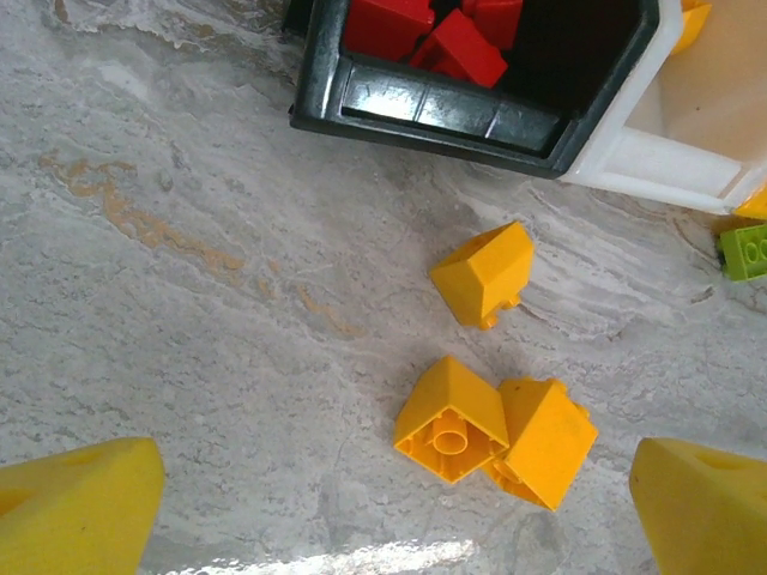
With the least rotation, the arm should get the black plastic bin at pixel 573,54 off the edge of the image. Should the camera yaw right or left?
left
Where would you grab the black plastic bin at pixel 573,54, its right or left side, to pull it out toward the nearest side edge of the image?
right
